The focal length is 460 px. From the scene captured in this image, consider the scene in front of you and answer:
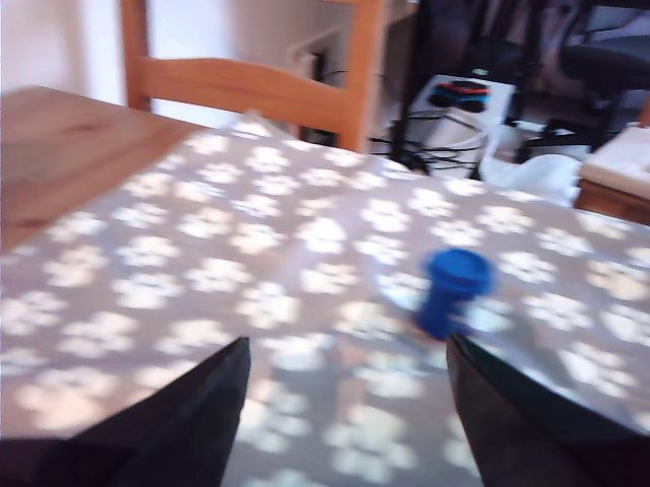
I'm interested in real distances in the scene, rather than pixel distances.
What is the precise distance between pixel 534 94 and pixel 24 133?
8.581 ft

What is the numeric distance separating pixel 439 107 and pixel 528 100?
4.384 ft

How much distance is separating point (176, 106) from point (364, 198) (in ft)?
1.414

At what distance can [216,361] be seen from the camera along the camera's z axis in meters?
0.115

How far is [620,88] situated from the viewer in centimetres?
175.3

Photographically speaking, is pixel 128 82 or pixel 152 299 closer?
pixel 152 299

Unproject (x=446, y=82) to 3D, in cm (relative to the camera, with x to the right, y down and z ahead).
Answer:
(41.6, -55.0, 157.5)

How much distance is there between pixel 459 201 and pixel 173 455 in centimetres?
31.0

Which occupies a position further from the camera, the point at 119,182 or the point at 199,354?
the point at 119,182

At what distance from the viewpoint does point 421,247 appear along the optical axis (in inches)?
12.27

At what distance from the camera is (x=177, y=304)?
258 mm

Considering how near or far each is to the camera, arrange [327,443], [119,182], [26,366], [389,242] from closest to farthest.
1. [327,443]
2. [26,366]
3. [389,242]
4. [119,182]

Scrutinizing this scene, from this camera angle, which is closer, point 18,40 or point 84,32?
point 18,40

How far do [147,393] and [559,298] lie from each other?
22.9cm

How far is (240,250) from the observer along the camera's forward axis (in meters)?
0.297

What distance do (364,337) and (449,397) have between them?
0.051 meters

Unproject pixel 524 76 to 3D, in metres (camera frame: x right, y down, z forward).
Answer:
(0.921, -0.771, 2.132)

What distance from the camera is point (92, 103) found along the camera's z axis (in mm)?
498

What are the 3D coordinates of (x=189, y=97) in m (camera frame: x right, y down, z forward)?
(-0.166, -0.181, 0.572)

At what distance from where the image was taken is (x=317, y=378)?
218mm

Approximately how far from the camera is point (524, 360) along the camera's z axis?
23.3 centimetres

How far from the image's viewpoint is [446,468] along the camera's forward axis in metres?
0.187

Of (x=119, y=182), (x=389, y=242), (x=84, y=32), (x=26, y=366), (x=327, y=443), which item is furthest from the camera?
(x=84, y=32)
